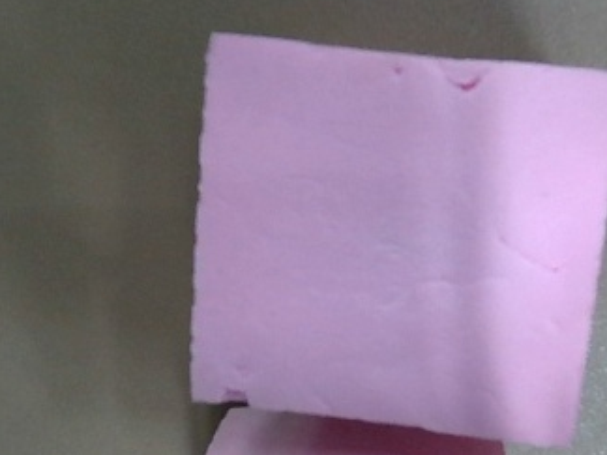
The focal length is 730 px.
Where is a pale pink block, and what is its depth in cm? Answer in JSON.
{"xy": [403, 212], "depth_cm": 11.2}
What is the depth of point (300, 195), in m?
0.112
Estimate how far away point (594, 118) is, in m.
0.108
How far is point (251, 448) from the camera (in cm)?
14.5
